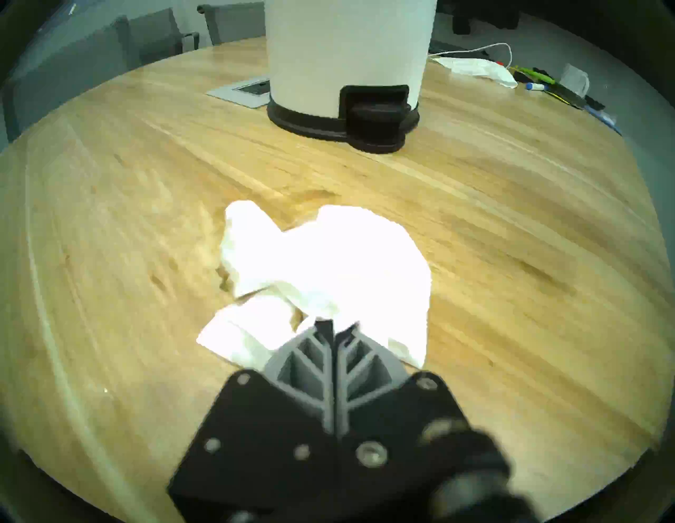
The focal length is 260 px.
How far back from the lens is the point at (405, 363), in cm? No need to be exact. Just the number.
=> 12
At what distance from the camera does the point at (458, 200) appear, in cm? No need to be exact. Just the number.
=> 19
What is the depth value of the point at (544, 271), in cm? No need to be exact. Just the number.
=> 15
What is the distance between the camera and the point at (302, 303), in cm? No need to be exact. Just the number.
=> 12
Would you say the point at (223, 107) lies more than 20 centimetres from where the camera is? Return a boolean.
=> True
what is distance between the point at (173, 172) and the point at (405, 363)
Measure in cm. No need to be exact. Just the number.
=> 23
